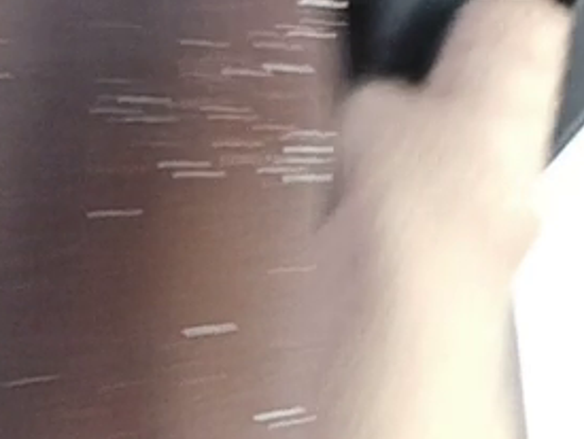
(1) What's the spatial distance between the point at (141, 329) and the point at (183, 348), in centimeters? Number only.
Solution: 2.2
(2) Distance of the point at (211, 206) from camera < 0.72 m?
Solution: yes
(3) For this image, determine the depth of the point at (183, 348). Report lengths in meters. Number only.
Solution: 0.331
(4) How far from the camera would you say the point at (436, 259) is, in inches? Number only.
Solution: 3.4
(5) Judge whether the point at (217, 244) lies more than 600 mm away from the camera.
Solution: no
